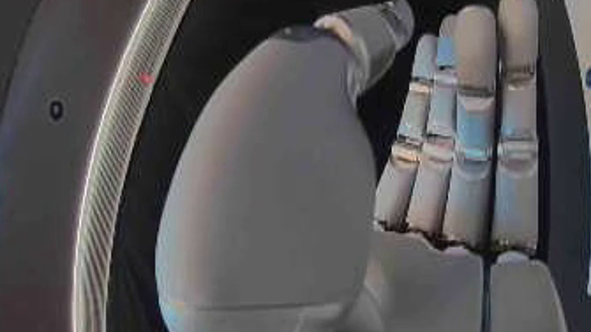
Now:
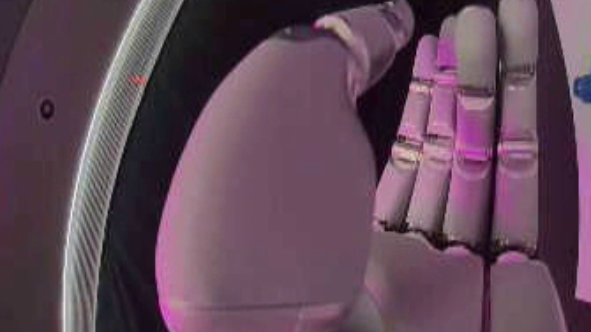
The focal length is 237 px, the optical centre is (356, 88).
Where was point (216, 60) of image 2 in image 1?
[223, 58]
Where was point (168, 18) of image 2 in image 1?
[175, 17]
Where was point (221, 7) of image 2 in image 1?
[227, 5]
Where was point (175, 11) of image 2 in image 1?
[182, 10]
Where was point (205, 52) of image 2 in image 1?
[212, 50]
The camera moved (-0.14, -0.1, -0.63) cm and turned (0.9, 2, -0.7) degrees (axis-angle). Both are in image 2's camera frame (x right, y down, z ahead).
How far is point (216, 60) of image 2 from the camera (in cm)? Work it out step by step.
In image 1: (223, 58)
Lens distortion: too large to triangulate
Depth ≈ 89.8 cm
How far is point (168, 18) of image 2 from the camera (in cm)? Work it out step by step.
In image 1: (175, 17)
Lens distortion: too large to triangulate
Depth ≈ 109.4 cm
